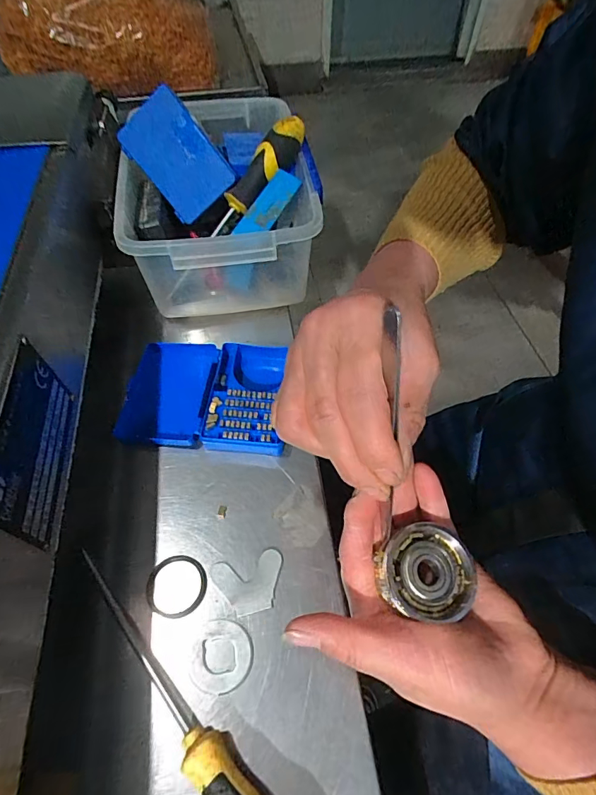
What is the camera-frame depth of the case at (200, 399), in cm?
38.6
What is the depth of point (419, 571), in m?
0.221
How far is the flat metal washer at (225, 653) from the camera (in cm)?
27.9
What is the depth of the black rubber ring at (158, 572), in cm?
30.3
